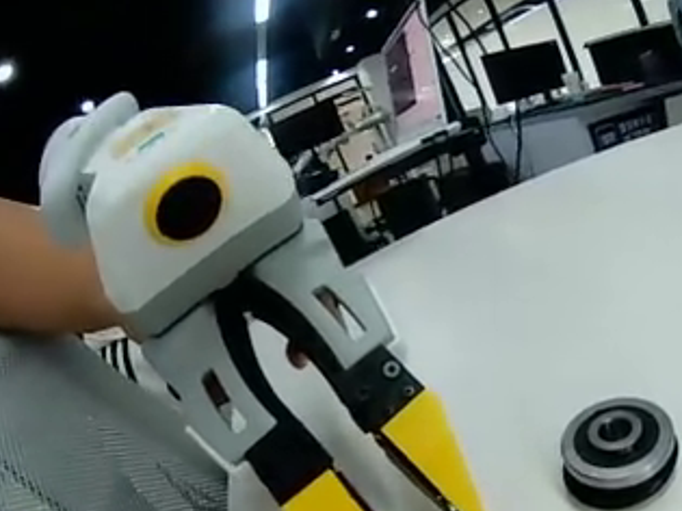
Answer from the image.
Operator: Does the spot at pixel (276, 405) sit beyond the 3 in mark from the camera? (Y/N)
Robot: Y
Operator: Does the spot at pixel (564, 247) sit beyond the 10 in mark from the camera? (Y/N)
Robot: Y
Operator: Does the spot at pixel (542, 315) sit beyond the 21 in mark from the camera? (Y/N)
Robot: N
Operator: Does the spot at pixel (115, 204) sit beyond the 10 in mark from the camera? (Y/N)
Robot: N
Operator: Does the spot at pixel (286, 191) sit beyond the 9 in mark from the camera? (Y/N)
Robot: N
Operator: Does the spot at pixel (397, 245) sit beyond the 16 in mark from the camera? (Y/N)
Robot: Y
